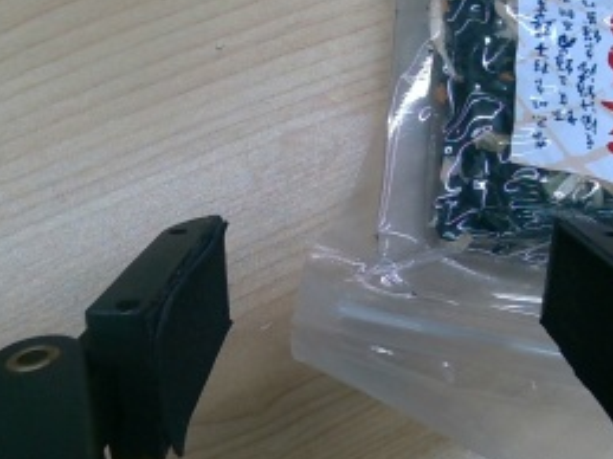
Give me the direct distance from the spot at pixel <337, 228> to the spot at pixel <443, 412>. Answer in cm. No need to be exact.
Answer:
Around 5 cm
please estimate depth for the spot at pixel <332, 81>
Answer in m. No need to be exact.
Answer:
Around 0.15 m
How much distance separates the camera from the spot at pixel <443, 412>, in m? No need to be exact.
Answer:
Around 0.13 m
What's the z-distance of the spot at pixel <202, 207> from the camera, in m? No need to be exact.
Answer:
Around 0.14 m
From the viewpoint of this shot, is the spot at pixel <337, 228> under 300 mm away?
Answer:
Yes
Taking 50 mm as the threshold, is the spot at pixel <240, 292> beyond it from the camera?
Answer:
Yes
